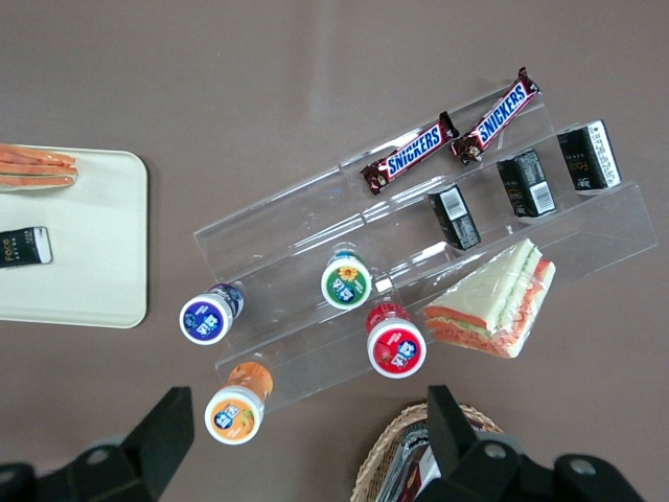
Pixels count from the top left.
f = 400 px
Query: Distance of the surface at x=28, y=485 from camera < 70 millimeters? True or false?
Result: False
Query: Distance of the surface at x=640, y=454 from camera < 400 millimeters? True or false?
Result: False
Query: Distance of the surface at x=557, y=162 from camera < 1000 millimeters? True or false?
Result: True
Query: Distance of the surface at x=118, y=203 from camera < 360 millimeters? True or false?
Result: False
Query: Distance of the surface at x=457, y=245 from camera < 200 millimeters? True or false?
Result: False
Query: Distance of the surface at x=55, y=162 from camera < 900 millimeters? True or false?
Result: True
